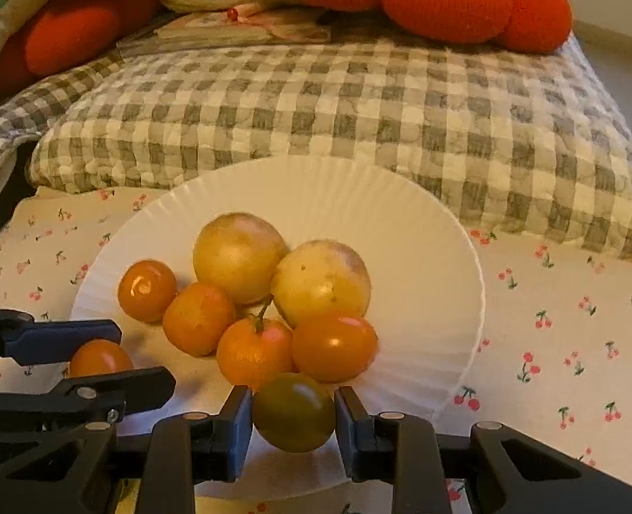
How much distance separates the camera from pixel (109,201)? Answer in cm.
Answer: about 35.2 cm
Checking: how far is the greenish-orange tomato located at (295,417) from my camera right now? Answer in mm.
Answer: about 132 mm
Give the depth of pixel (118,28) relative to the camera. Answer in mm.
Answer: about 501 mm
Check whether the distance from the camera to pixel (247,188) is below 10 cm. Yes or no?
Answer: no
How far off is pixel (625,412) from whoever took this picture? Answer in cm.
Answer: about 18.9 cm
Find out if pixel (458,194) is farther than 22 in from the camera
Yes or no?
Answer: no
